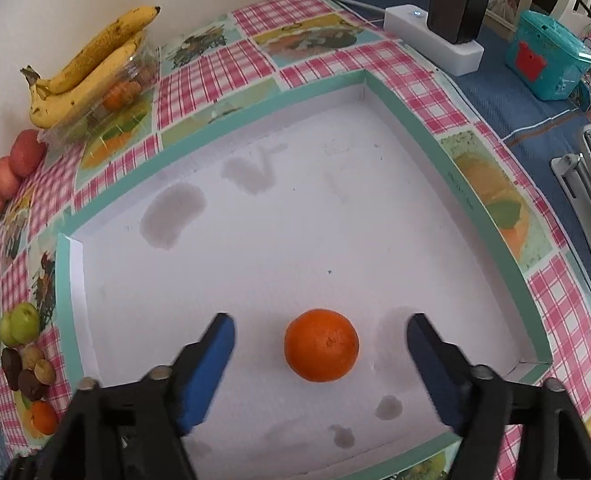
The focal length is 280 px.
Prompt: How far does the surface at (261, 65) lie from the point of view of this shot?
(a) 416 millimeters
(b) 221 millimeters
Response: b

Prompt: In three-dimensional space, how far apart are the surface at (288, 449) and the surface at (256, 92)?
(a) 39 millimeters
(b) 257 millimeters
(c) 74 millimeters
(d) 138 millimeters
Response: b

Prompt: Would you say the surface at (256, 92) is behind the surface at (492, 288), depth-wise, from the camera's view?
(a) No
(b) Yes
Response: b

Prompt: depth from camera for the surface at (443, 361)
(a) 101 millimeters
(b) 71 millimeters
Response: b

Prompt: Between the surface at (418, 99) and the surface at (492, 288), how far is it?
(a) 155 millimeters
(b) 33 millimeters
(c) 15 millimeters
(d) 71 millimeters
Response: a

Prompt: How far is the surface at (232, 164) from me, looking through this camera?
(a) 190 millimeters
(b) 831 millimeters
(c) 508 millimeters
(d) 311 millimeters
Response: a

